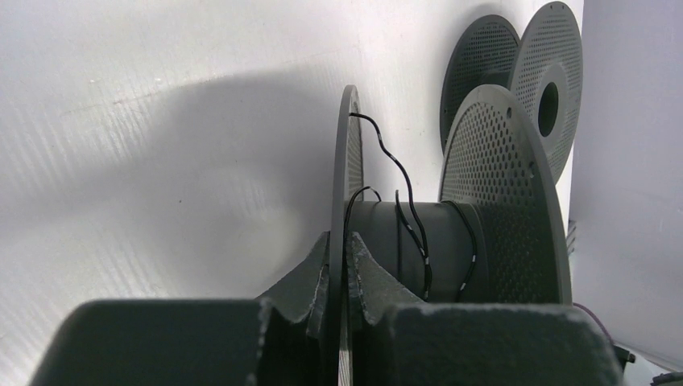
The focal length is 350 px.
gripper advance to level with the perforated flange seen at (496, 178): 0.02 meters
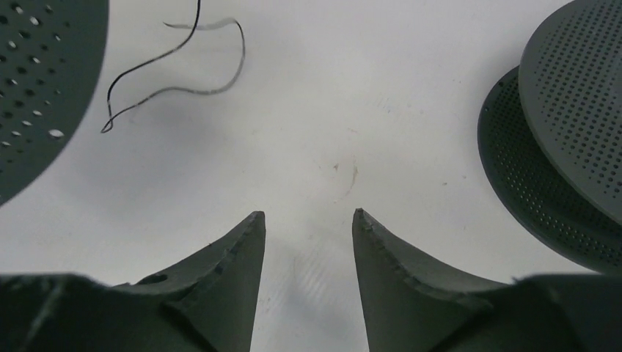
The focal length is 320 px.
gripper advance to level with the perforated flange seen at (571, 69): 0.10 meters
